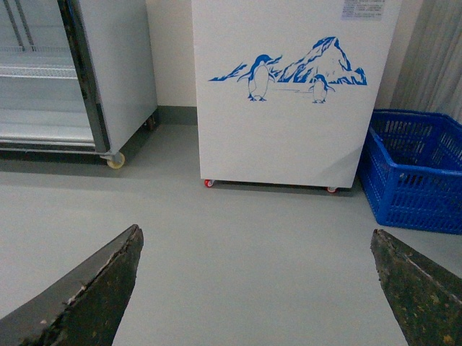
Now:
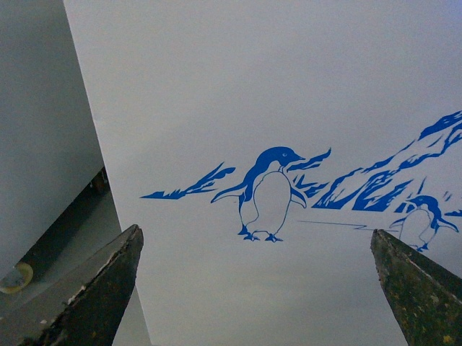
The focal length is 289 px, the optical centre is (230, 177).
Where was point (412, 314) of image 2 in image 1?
on the gripper
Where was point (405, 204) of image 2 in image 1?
moved
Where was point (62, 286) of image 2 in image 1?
on the gripper
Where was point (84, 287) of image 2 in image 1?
on the gripper
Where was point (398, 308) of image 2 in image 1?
on the gripper
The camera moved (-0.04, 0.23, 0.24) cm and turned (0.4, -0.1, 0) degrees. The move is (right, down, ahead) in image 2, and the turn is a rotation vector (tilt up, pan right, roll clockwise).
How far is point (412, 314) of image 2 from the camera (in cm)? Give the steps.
Same point in image 1: it moves with the camera, so can't triangulate
Depth ≈ 8.0 cm
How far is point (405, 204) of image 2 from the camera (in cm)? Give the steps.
Same point in image 1: it moved, so can't triangulate
Depth ≈ 28.7 cm
